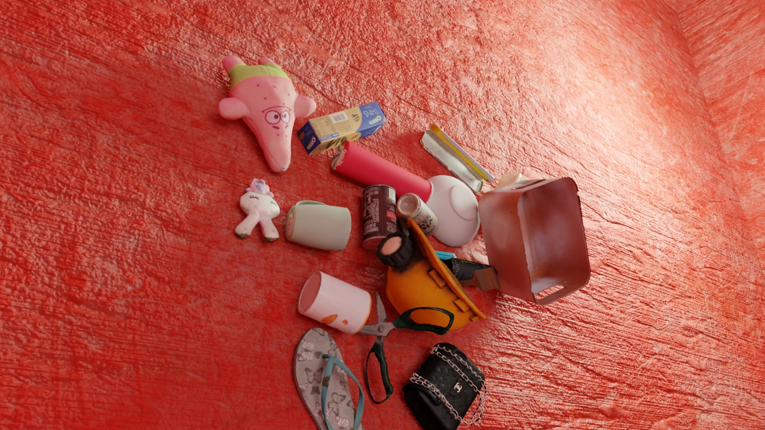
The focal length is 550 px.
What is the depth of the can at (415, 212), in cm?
115.1
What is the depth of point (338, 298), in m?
0.926
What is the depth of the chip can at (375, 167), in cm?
116.5
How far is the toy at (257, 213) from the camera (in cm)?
97.2
